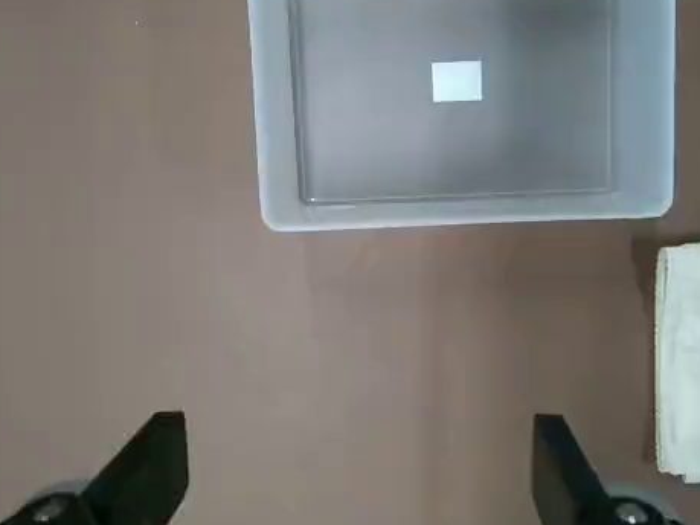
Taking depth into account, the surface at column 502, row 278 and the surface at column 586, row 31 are 24.4 centimetres apart.
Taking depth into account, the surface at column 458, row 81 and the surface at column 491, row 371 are 28.3 centimetres apart.
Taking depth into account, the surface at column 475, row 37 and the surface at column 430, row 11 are 4.7 centimetres apart.
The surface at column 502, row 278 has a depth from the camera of 56.6 centimetres.
